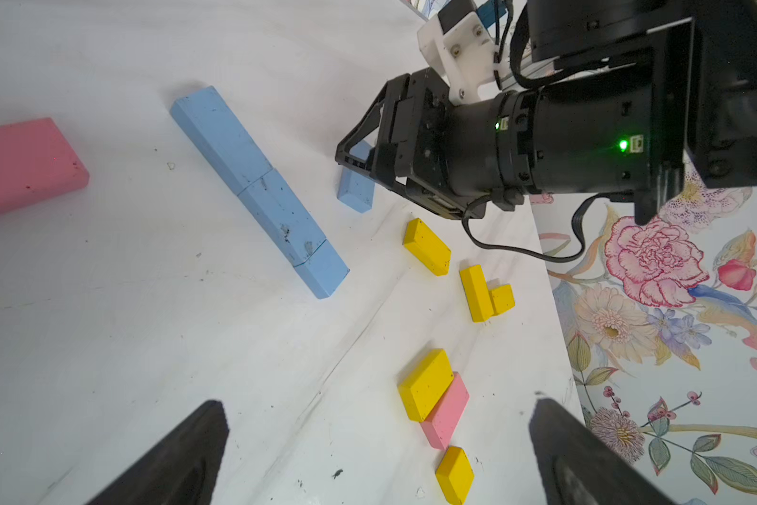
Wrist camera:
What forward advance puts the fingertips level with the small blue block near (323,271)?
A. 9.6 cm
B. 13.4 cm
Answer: B
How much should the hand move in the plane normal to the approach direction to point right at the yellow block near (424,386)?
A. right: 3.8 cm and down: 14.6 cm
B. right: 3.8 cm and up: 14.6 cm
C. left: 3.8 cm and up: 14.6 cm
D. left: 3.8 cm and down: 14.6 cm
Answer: A
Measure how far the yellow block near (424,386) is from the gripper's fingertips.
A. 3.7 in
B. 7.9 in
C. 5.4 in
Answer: B
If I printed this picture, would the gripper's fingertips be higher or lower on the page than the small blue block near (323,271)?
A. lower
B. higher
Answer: A
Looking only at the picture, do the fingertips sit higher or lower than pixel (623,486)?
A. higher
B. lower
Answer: A
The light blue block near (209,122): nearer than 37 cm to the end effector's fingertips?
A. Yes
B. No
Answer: A
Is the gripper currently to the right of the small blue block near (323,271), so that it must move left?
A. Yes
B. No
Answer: A
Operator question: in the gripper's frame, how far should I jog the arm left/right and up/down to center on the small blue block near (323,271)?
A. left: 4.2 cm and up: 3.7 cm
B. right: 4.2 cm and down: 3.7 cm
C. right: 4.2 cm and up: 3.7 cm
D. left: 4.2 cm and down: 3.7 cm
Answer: D
